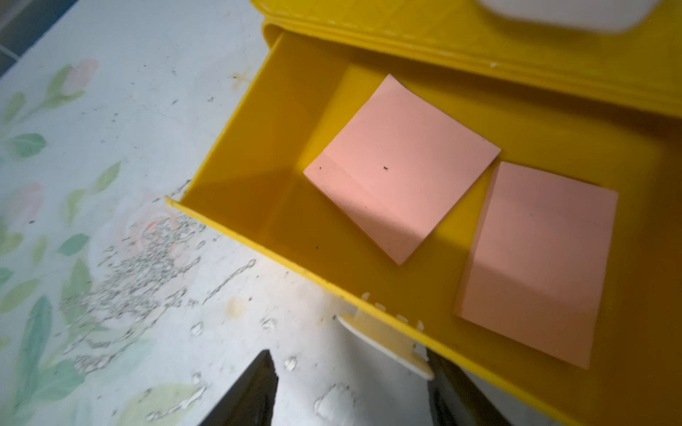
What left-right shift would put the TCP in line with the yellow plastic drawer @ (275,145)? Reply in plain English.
40 mm to the left or so.
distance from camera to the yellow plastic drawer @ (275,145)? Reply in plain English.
I'd say 135 mm.
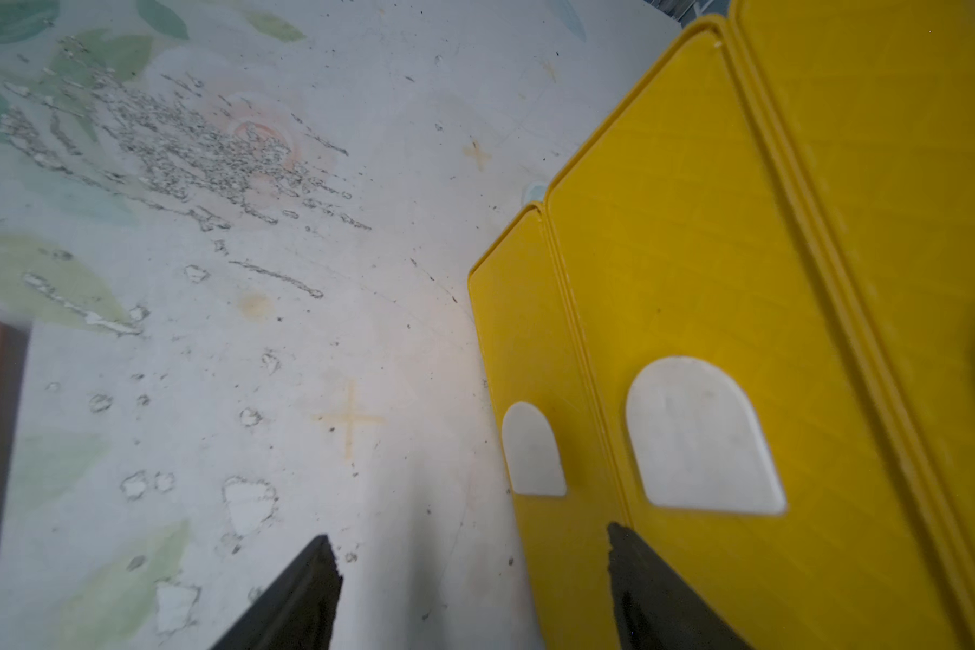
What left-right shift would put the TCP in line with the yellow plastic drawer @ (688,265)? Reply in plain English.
61 mm to the right or so.
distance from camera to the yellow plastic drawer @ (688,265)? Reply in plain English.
I'd say 100 mm.
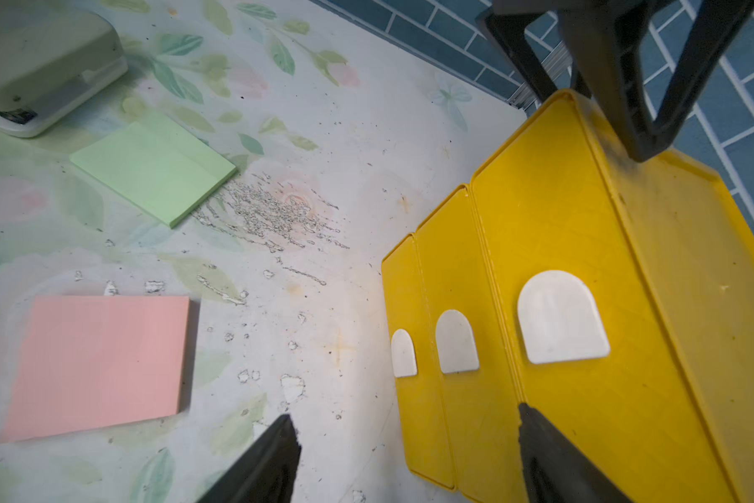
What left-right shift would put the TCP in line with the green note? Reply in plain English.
211 mm to the left or so.
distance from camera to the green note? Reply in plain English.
I'd say 235 mm.
